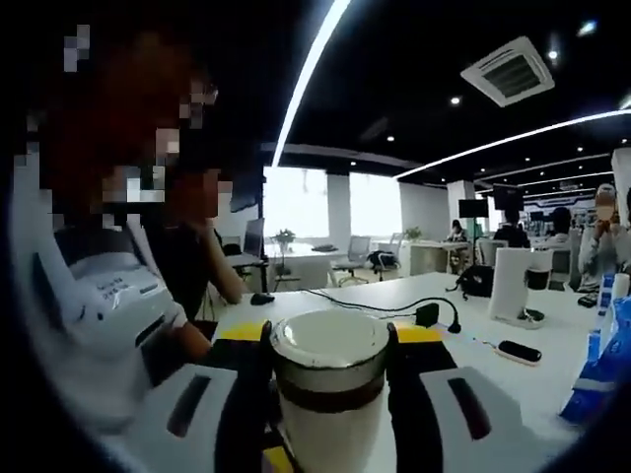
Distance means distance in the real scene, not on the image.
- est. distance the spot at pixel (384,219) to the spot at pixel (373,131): 2.70 m
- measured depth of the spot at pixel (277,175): 4.85 m
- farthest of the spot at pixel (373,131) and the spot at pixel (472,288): the spot at pixel (373,131)
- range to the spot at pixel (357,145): 4.39 m
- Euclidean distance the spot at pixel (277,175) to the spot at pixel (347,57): 3.42 m
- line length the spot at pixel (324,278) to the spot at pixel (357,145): 3.07 m
